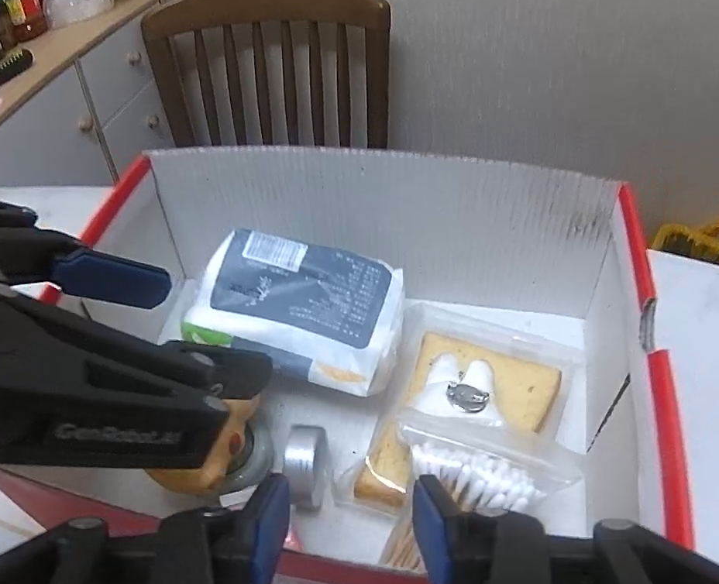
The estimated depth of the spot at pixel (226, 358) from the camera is 18.0 centimeters.
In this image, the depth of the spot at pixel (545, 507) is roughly 26.4 centimeters.
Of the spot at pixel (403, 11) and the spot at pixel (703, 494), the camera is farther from the spot at pixel (403, 11).
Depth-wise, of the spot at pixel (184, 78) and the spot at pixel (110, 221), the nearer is the spot at pixel (110, 221).
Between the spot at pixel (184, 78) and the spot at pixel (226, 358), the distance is 100.0 centimeters.
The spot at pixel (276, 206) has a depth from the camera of 33.8 centimeters.
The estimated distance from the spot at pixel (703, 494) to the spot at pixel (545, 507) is 9.7 centimeters.
